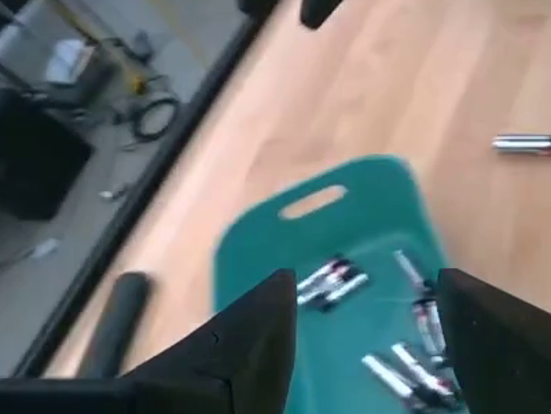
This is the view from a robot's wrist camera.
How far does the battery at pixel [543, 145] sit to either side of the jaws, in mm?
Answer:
My estimate is 144 millimeters right.
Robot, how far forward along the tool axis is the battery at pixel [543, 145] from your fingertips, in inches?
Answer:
The battery at pixel [543, 145]: 8.6 inches.
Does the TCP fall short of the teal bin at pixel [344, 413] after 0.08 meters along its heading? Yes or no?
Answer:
Yes.
